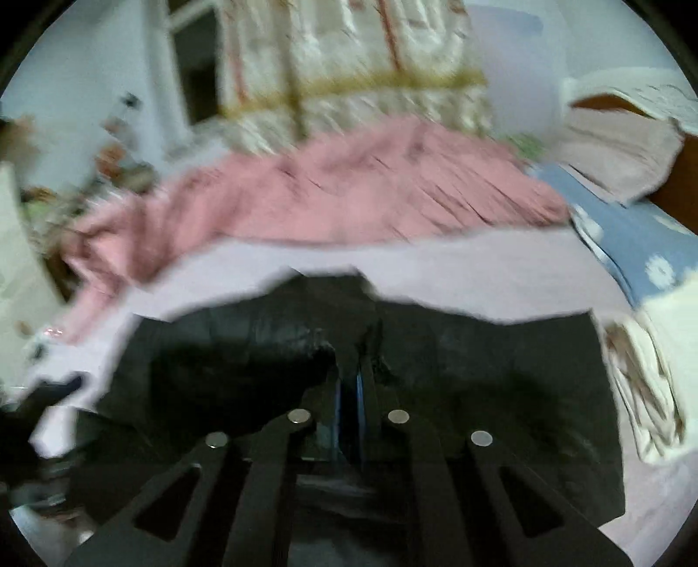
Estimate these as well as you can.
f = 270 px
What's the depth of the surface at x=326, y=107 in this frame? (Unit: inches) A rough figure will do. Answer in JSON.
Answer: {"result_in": 37}
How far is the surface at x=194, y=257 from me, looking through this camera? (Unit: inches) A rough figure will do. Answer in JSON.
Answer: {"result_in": 24}
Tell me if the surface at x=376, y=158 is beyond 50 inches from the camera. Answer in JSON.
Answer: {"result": false}
